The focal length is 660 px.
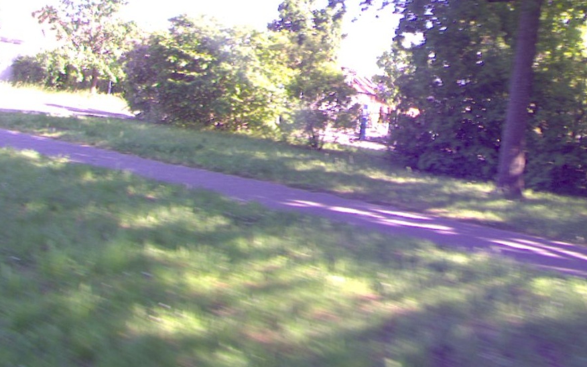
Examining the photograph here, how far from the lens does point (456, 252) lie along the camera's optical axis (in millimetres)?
7208

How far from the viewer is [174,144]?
16.1m

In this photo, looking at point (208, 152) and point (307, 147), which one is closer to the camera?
point (208, 152)

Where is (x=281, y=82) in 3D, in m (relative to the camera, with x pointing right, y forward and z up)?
(-0.34, 21.36, 3.13)

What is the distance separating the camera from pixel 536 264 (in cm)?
682

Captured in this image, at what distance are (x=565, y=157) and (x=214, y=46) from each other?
1166 centimetres

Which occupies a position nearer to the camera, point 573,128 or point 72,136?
point 573,128

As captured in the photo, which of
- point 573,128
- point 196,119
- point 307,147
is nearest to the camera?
point 573,128

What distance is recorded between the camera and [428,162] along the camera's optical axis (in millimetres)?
16048

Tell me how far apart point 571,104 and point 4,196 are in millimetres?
11893

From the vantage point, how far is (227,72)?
65.4ft

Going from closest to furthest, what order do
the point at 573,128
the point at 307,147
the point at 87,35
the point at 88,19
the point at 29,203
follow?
the point at 29,203 < the point at 573,128 < the point at 307,147 < the point at 88,19 < the point at 87,35

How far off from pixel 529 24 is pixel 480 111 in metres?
4.83

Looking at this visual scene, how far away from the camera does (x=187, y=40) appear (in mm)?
21019

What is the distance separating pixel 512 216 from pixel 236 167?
5.30 metres

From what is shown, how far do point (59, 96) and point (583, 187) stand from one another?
2956 cm

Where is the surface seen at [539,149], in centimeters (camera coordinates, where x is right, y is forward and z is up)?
(570, 1476, 73)

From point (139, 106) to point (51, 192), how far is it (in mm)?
16355

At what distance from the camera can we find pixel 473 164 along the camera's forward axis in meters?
15.8

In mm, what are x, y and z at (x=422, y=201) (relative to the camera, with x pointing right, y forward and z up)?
(2104, 10614, -288)

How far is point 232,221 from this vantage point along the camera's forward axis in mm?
7606

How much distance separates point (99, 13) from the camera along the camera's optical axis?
121 feet

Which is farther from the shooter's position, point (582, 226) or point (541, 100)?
point (541, 100)
